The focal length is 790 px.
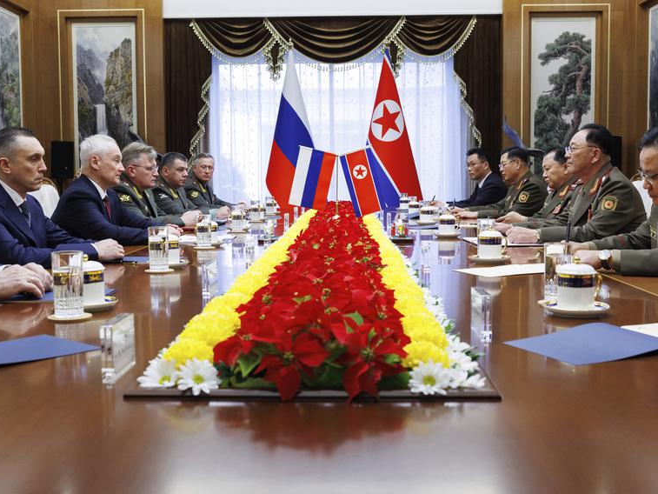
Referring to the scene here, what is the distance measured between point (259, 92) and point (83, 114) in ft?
7.29

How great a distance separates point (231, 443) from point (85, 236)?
11.9 feet

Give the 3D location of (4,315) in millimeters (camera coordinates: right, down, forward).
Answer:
(-829, 174, 2010)

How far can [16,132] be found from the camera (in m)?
3.46

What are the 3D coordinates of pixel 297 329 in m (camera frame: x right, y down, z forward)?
(-0.05, 0.12, 1.19)

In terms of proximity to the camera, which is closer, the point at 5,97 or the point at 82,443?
the point at 82,443

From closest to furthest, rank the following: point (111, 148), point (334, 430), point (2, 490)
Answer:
1. point (2, 490)
2. point (334, 430)
3. point (111, 148)

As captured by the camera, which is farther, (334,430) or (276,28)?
(276,28)

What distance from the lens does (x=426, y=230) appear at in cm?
488

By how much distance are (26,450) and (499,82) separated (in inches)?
373

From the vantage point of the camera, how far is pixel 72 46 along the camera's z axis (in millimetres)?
9810

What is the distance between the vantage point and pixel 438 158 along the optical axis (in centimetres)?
1023

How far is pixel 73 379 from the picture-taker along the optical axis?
4.41 ft

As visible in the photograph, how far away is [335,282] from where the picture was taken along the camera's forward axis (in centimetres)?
151

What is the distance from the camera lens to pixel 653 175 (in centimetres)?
307

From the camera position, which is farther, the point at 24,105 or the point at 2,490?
the point at 24,105

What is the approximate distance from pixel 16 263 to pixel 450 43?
7590 mm

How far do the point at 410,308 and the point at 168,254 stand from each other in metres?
1.62

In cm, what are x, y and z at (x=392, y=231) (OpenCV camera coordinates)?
(34, -8, 425)

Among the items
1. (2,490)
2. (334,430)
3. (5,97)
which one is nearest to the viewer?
(2,490)

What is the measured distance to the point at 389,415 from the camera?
1.12m

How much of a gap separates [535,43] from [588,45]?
0.63 m

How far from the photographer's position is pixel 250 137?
10.3 meters
